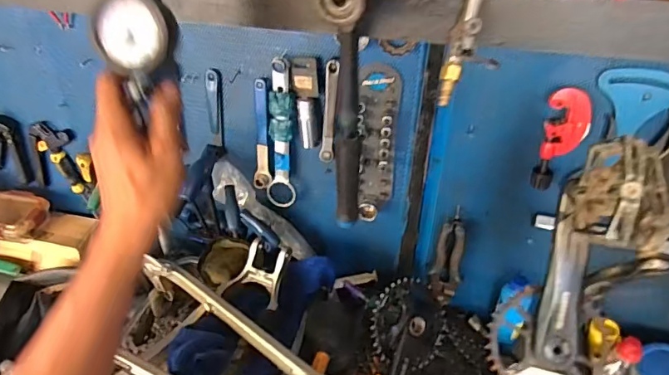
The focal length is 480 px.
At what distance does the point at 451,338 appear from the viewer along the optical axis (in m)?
0.811

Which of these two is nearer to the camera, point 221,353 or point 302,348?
point 221,353

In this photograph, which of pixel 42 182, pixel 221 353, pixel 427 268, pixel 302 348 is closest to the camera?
pixel 221 353

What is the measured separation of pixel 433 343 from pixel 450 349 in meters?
0.039

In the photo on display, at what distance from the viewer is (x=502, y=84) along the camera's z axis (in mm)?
687

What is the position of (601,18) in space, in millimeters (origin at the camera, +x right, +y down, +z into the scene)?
(232, -147, 425)

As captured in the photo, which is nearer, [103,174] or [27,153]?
[103,174]

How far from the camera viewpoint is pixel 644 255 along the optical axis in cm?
46.4

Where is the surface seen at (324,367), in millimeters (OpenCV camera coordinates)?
(-16, 272, 733)

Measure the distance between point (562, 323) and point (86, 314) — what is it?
478mm

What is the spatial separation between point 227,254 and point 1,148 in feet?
1.730

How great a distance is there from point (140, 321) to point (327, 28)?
580mm

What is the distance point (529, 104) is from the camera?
0.689 metres

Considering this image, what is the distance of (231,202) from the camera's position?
79.1 centimetres

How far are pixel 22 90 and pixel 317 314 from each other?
0.707 meters

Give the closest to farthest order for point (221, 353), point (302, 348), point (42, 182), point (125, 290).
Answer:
point (125, 290), point (221, 353), point (302, 348), point (42, 182)

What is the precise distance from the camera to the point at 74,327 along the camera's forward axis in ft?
1.149

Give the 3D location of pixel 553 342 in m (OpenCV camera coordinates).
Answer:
(0.242, 0.172, 0.547)

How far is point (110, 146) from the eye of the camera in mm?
371

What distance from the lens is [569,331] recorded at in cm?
54.2

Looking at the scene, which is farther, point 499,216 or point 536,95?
point 499,216

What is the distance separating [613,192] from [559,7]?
0.571 feet

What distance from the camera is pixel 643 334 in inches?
33.22
